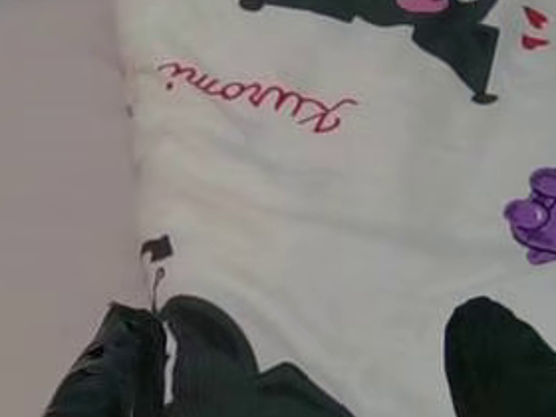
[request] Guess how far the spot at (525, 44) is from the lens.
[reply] About 63.5 centimeters.
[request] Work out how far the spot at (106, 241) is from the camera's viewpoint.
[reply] Around 58.1 centimeters.
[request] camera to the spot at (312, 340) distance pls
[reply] I'd estimate 44.9 centimeters.
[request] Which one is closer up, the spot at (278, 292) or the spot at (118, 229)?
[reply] The spot at (278, 292) sits closer.
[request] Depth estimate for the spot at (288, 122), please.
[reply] 57.7 centimeters from the camera.
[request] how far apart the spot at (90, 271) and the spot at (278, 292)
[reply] It's about 16.3 centimeters.
